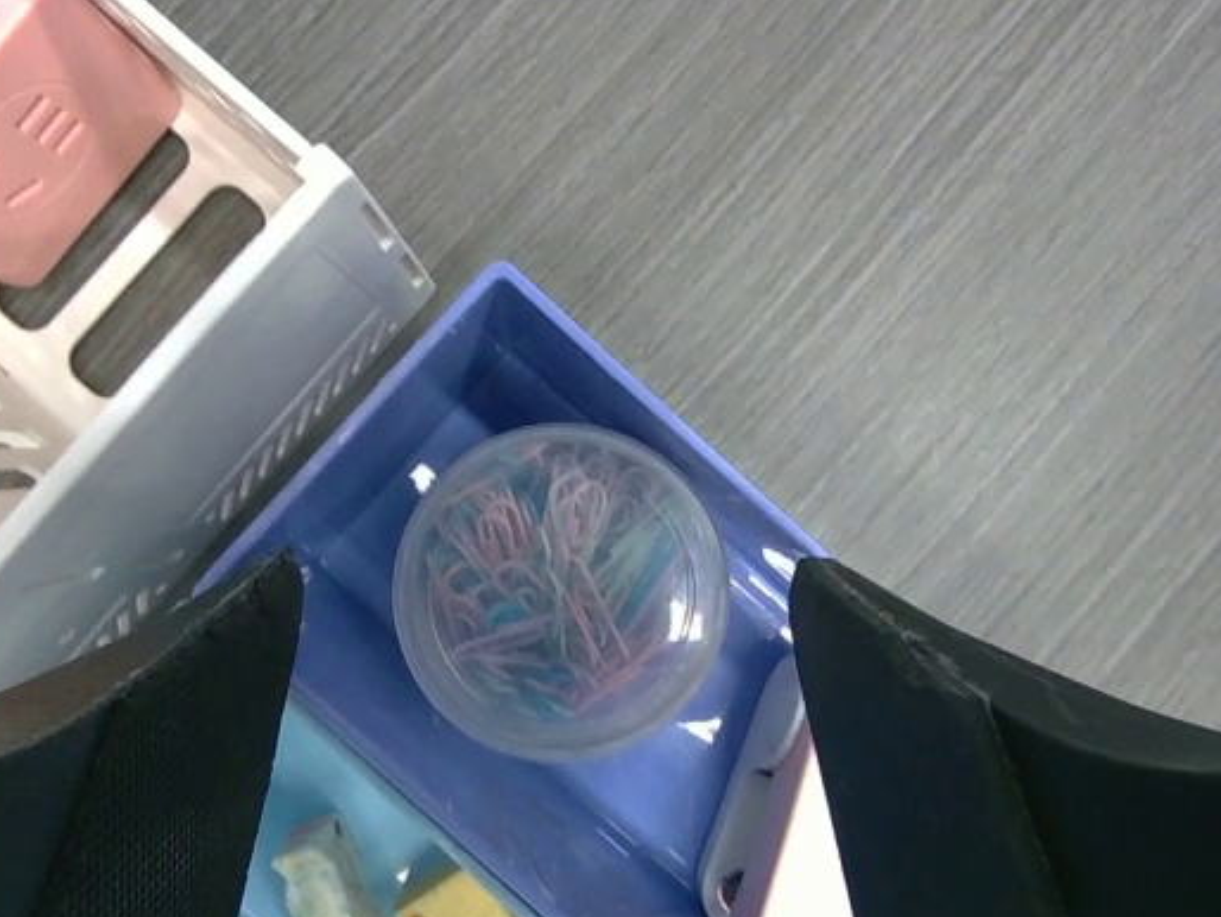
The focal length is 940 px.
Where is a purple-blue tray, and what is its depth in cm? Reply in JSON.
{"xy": [583, 851], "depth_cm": 18.7}
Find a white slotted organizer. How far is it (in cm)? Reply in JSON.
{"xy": [48, 507], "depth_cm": 13.2}
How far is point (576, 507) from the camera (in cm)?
17.5
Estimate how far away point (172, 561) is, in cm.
20.3
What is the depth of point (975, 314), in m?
0.224
